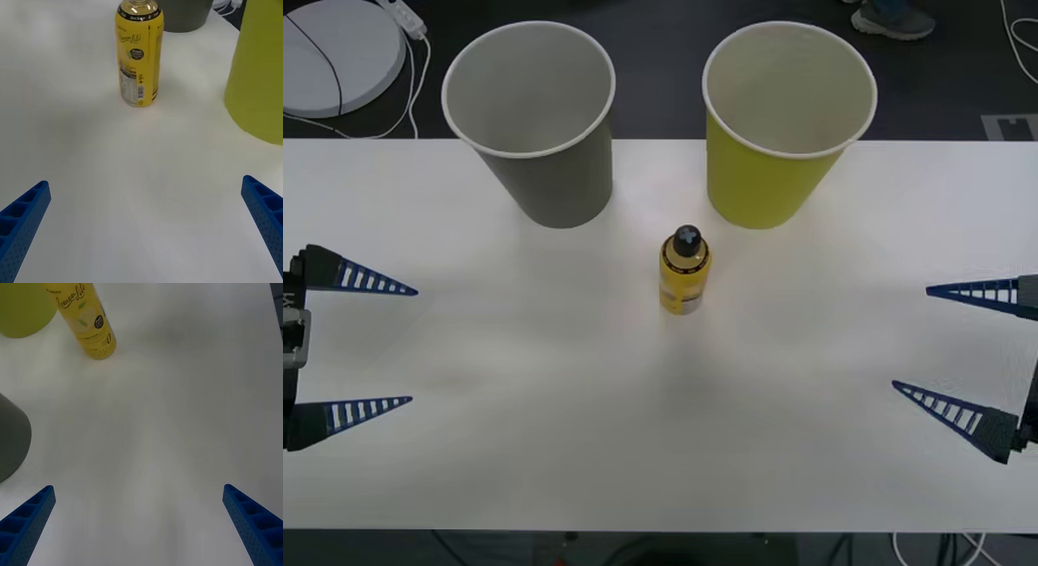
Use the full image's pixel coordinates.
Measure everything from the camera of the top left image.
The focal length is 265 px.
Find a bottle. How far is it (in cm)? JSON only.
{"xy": [139, 41], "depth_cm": 33.3}
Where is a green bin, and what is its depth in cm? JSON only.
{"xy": [274, 41], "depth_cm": 28.9}
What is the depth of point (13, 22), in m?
0.571
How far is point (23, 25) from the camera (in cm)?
56.8
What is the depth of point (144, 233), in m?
0.319
